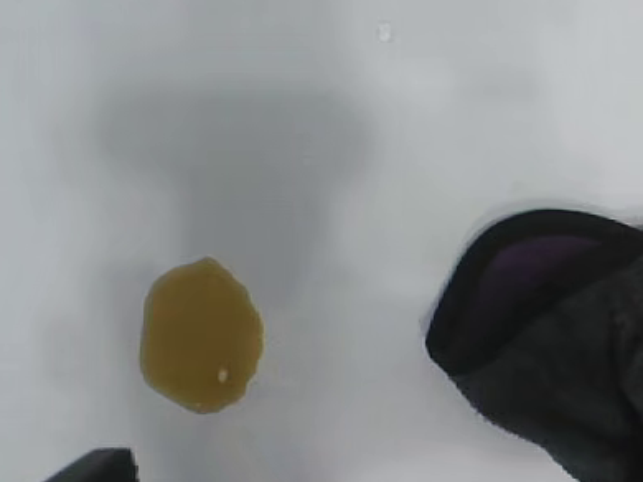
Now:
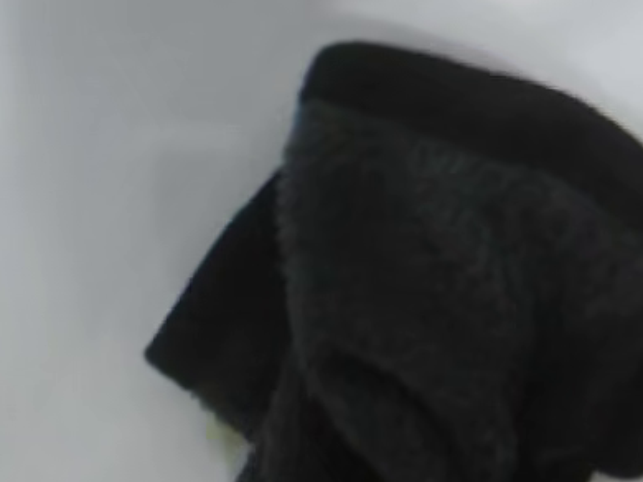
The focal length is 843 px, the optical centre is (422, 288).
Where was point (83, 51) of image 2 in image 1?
[73, 214]
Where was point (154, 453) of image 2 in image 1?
[105, 390]
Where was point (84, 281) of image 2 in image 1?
[74, 314]
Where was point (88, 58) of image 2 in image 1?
[75, 217]
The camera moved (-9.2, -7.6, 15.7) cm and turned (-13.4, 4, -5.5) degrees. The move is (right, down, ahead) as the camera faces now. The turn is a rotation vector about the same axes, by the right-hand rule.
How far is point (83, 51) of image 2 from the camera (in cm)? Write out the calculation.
In image 1: (73, 214)
Lens distortion: small
Without the rotation = (73, 214) rotated by (13.4, -4, 5.5) degrees = (-1, -39)
Parallax in y = -39 - 51 = -90 px
Pixels from centre = -39 - 288 = -327 px
Depth = (focal length × move down - pixels from centre × move ahead) / parallax = (843 × (-7.6) - (-327) × 15.7) / (-90) = (-6406.8 - (-5133.9)) / (-90) = -1272.9 / (-90) = 14.1 cm
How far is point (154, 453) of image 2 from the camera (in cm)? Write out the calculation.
In image 1: (105, 390)
Lens distortion: small
Without the rotation = (105, 390) rotated by (13.4, -4, 5.5) degrees = (35, 157)
Parallax in y = 157 - 453 = -296 px
Pixels from centre = 157 - 288 = -131 px
Depth = (focal length × move down - pixels from centre × move ahead) / parallax = (843 × (-7.6) - (-131) × 15.7) / (-296) = (-6406.8 - (-2056.7)) / (-296) = -4350.1 / (-296) = 14.7 cm
